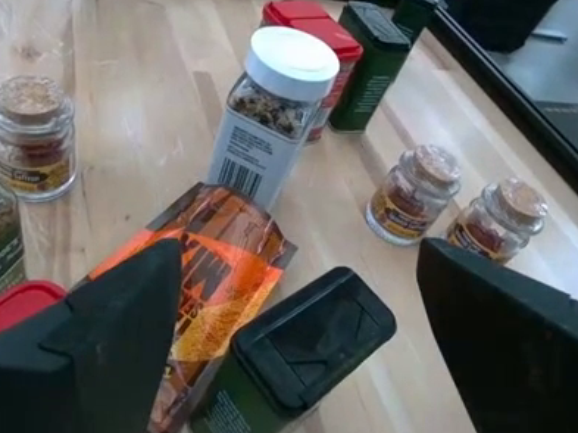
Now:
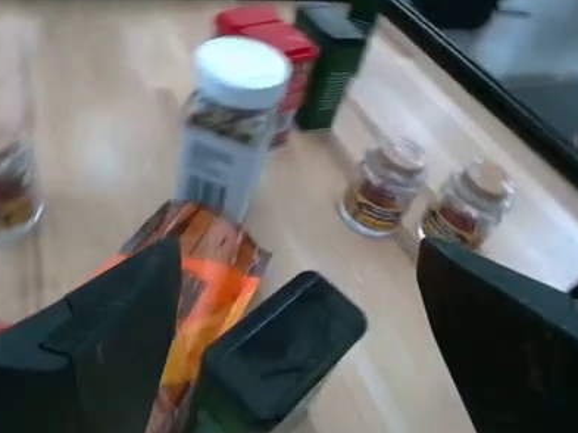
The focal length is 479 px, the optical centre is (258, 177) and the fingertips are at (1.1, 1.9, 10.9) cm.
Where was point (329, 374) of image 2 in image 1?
[356, 369]
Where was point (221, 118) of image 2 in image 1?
[264, 106]
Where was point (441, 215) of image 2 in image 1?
[468, 230]
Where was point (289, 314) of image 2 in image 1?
[320, 306]
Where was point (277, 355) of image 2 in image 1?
[306, 346]
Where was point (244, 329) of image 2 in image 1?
[277, 315]
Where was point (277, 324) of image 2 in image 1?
[308, 315]
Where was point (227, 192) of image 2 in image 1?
[260, 180]
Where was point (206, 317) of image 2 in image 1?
[226, 302]
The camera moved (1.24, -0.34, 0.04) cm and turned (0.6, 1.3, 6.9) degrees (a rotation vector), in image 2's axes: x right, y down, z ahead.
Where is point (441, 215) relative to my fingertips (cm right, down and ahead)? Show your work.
In image 1: (468, 230)
Lens distortion: small
With the camera's turn undone = (468, 230) rotated by (-0.6, -1.3, -6.9) degrees = (460, 210)
Disparity in x = 460 - 441 = 19 px
Pixels from centre = 460 - 258 = 202 px
Depth = (focal length * move right - pixels from centre * move ahead) / disparity = (479 * 1.24 - 202 * 0.04) / 19 = (593.96 - 8.08) / 19 = 585.88 / 19 = 30.8 cm
Right of the camera = (x - centre x) * depth / focal length = (441 - 258) * 30.8 / 479 = 11.8 cm
Down from the camera = (y - centre y) * depth / focal length = (215 - 177) * 30.8 / 479 = 2.4 cm
From the fingertips = (right, down, depth) - fingertips = (11.8, 2.4, 30.8) - (1.1, 1.9, 10.9) = (10.7, 0.5, 19.9) cm
Would the fingertips close on that exact spot? no
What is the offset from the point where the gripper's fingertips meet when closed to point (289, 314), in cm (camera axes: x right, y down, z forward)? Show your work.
In image 1: (320, 306)
Lens distortion: small
With the camera's turn undone = (320, 306) rotated by (-0.6, -1.3, -6.9) degrees = (324, 303)
Disparity in x = 324 - 289 = 35 px
Pixels from centre = 324 - 258 = 66 px
Depth = (focal length * move right - pixels from centre * move ahead) / disparity = (479 * 1.24 - 66 * 0.04) / 35 = (593.96 - 2.64) / 35 = 591.32 / 35 = 16.9 cm
Right of the camera = (x - centre x) * depth / focal length = (289 - 258) * 16.9 / 479 = 1.1 cm
Down from the camera = (y - centre y) * depth / focal length = (314 - 177) * 16.9 / 479 = 4.8 cm
From the fingertips = (right, down, depth) - fingertips = (1.1, 4.8, 16.9) - (1.1, 1.9, 10.9) = (0.0, 2.9, 6.0) cm
Would the fingertips close on that exact spot? no
